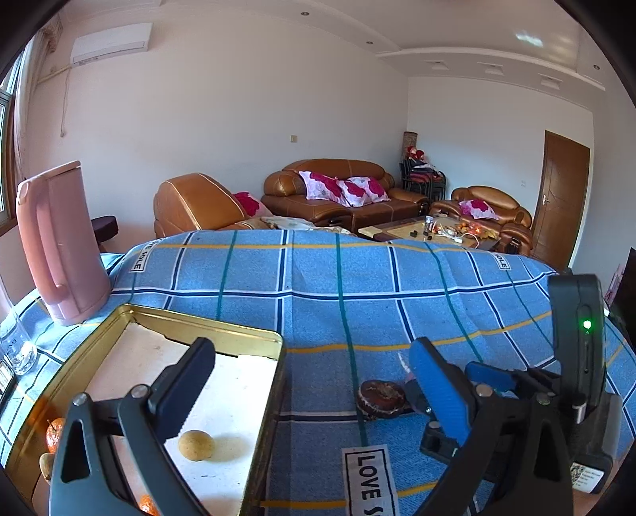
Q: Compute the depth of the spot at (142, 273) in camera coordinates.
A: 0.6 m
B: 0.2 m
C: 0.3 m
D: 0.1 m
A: C
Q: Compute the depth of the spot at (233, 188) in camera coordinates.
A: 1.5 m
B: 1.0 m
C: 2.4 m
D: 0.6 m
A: C
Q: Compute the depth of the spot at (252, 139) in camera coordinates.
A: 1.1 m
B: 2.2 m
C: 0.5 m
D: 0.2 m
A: B
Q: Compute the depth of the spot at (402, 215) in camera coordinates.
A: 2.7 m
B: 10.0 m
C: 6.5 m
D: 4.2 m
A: A
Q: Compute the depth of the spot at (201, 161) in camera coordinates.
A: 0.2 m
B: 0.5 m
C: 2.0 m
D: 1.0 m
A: C
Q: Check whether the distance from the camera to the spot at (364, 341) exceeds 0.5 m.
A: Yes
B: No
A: B
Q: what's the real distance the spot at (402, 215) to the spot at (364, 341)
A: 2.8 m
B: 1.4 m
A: A
